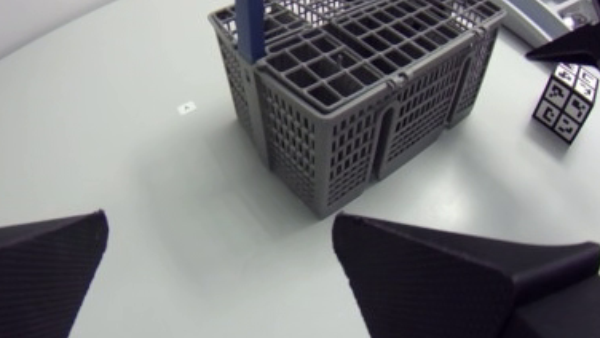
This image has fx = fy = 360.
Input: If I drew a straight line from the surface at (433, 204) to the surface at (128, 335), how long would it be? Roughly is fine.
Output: 10 inches
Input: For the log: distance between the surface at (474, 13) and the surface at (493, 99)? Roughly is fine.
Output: 6 inches
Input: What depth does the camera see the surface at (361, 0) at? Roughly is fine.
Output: 10 inches
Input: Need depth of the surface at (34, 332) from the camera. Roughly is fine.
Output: 2 inches
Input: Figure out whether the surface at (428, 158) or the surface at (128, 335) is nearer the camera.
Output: The surface at (128, 335)
